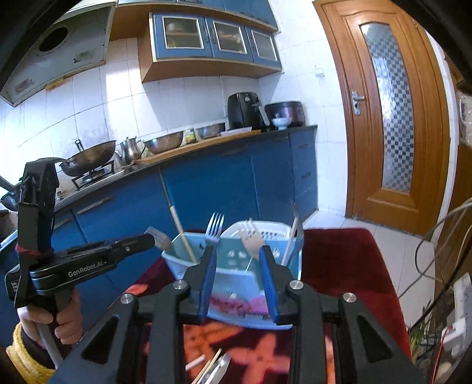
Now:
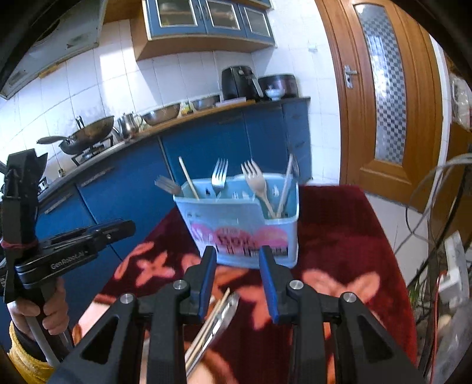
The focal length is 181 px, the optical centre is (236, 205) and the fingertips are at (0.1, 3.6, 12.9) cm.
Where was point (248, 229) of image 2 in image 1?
[242, 296]
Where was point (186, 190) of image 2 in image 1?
[178, 244]
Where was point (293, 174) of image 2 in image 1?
[297, 237]
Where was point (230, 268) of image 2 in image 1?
[223, 325]
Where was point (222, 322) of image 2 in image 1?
[210, 382]
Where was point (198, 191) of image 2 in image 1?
[192, 244]
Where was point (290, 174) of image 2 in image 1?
[294, 237]
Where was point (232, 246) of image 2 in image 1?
[225, 307]
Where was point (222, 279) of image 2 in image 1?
[214, 337]
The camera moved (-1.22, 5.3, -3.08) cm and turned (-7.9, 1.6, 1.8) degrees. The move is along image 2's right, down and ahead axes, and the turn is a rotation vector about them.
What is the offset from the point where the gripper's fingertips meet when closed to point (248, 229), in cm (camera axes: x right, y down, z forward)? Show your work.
Same point in image 1: (242, 296)
Lens distortion: too large to triangulate
Estimated depth: about 25.7 cm
Right of the camera = (x - centre x) * depth / focal length = (248 - 236) * 25.7 / 181 = 1.7 cm
Down from the camera = (y - centre y) * depth / focal length = (229 - 205) * 25.7 / 181 = 3.4 cm
From the fingertips = (right, down, depth) - fingertips = (1.7, 3.4, 25.7) - (0.1, 3.6, 12.9) = (1.6, -0.2, 12.8) cm
Between the fingers? no
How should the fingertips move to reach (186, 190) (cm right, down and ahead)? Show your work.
Same point in image 1: (178, 244)
Lens distortion: small
With the camera's turn undone = (178, 244) rotated by (7.9, -1.6, -1.8) degrees = (174, 221)
Shift in y = 221 - 190 = 31 px
Pixels from centre = 221 - 205 = 16 px
Depth = (focal length * move down - pixels from centre * move ahead) / shift = (181 * 5.3 - 16 * (-3.08)) / 31 = (959.3 - (-49.28)) / 31 = 1008.58 / 31 = 32.5 cm
Right of the camera: about -9.3 cm
Down from the camera: about -2.7 cm
From the fingertips = (right, down, depth) - fingertips = (-9.3, -2.7, 32.5) - (0.1, 3.6, 12.9) = (-9.4, -6.3, 19.6) cm
Between the fingers? no
